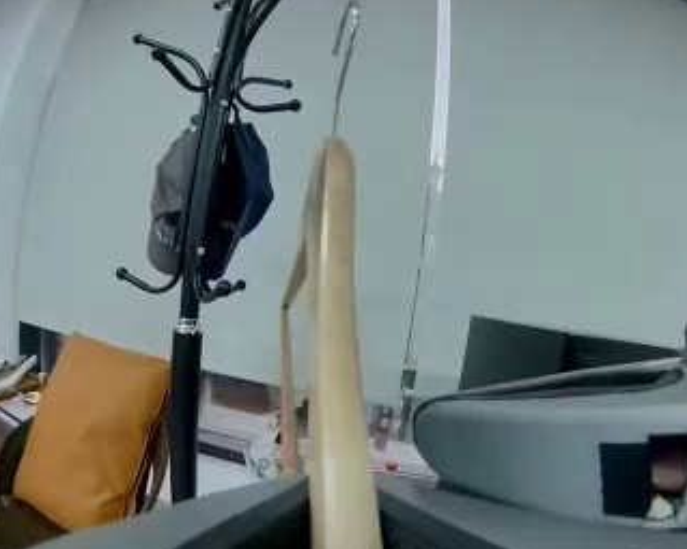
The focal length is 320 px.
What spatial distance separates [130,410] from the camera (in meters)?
0.683

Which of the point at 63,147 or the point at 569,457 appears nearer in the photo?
the point at 569,457

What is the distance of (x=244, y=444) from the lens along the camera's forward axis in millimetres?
1068

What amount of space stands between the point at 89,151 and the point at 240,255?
863 millimetres

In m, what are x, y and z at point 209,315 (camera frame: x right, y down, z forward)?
(-0.415, 0.122, 0.958)

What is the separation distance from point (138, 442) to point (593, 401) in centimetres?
91.8

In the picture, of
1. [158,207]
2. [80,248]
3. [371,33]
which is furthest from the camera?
[80,248]

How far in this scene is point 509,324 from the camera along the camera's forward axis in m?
0.479

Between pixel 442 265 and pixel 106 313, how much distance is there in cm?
116.4

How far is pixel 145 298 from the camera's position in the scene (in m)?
1.006

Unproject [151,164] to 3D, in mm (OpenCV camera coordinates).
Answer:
(-676, -408, 1047)

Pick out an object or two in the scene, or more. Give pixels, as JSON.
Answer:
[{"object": "hanger", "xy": [337, 416]}]

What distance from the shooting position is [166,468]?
677mm

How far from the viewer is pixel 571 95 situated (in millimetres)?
867

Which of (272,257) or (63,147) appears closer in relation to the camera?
(272,257)

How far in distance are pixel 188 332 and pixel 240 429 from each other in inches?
34.60

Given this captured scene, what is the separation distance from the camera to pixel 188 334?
47.9 cm

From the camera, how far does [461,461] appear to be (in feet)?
0.288
